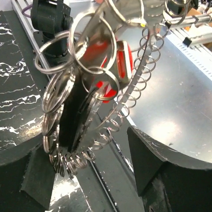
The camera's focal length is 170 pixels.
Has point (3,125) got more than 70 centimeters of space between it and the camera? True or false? false
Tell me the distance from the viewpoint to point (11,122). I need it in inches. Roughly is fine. roughly 14 inches
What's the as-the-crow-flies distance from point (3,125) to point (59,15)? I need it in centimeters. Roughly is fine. roughly 26 centimeters
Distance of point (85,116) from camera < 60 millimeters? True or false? false
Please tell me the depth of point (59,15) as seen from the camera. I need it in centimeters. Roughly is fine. roughly 36 centimeters
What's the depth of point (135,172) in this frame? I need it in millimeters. roughly 123 millimeters
